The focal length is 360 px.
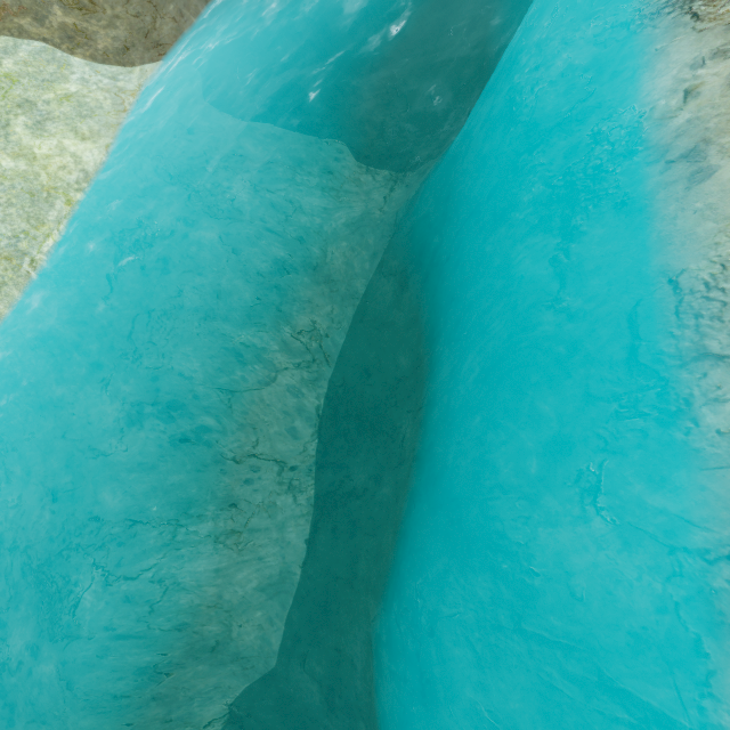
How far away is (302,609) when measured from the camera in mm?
9883

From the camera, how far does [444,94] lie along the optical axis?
44.8ft

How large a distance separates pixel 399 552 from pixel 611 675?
4202mm

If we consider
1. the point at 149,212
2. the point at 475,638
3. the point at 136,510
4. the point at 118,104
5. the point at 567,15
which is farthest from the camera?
the point at 118,104

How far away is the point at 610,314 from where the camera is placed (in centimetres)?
403

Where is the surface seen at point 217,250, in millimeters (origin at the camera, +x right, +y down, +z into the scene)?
(-4199, -3258, 10375)

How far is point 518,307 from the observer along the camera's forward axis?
5012 millimetres

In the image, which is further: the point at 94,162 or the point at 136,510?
the point at 94,162

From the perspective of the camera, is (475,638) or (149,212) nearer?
(475,638)

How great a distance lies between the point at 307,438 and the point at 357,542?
348 centimetres

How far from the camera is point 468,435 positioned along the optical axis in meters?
5.40

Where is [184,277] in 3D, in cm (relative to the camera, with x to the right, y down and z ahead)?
(-502, -242, 1014)

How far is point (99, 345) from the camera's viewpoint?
9.77 metres

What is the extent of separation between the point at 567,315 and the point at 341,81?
14.1m

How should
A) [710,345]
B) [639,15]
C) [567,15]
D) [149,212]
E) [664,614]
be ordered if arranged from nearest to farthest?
[664,614] → [710,345] → [639,15] → [567,15] → [149,212]

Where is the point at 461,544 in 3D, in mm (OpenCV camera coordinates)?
(1284, 2394, 4863)

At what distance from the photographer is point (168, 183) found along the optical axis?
34.9 feet

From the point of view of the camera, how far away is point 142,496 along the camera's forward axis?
361 inches

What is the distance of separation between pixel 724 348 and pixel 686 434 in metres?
0.83

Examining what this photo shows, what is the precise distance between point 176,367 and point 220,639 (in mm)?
7242

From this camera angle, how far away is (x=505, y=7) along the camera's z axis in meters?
11.9

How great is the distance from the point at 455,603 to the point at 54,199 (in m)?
13.5
